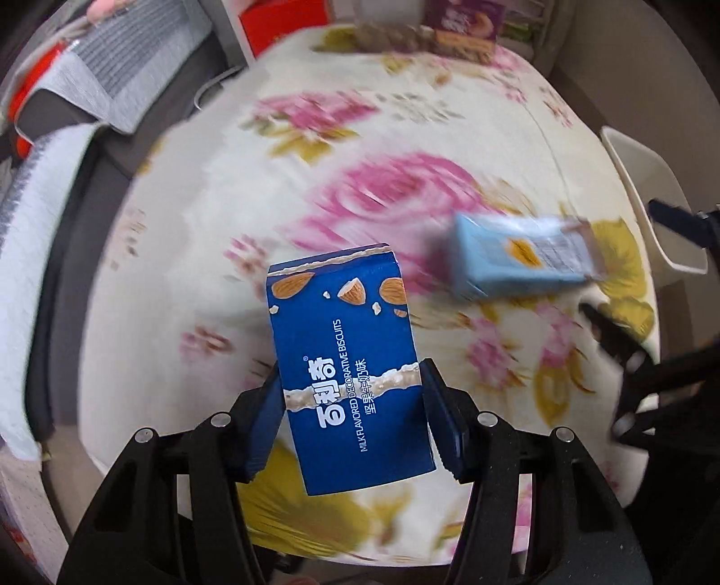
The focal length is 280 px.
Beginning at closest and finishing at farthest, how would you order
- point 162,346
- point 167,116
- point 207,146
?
point 162,346 → point 207,146 → point 167,116

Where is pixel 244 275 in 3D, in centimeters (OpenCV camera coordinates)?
(-8.4, -1.6, 19.9)

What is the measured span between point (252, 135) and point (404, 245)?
20.6 centimetres

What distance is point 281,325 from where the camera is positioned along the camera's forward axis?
0.345 feet

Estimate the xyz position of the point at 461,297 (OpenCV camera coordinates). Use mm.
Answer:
(72, 0, 177)

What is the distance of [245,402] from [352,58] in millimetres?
416

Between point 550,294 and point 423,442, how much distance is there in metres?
0.153

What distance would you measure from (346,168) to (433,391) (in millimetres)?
195

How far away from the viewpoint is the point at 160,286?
0.675 ft

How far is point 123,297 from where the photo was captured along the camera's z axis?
209mm

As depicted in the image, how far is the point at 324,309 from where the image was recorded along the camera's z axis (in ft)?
0.349

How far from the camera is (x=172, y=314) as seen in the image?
0.197 metres

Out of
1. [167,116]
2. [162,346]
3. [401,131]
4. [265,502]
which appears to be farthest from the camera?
[167,116]

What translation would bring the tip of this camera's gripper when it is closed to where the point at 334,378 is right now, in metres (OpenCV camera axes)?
(-0.008, -0.004, -0.029)

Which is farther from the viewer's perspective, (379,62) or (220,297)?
(379,62)

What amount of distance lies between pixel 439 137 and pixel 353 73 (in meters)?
0.166

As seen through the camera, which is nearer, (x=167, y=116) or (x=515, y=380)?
(x=515, y=380)

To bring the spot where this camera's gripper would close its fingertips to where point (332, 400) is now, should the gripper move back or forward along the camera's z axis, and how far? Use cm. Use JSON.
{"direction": "back", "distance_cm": 3.0}

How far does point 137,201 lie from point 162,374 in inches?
8.61

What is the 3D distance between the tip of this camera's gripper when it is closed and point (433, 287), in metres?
0.085

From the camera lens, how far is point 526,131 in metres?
0.218

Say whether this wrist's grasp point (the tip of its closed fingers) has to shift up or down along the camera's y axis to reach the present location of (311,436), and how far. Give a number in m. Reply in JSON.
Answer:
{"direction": "down", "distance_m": 0.019}

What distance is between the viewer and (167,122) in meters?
0.543

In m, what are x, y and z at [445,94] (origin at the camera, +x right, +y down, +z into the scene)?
(0.103, -0.232, 0.242)

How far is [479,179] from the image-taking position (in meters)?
0.205

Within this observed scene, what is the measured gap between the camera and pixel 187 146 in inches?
10.25

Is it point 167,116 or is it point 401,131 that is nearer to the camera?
point 401,131
